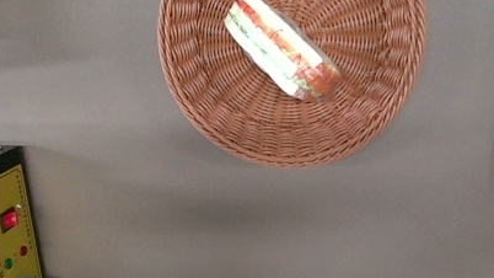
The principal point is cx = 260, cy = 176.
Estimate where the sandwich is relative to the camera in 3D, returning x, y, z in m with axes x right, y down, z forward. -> (0.021, -0.129, 0.478)
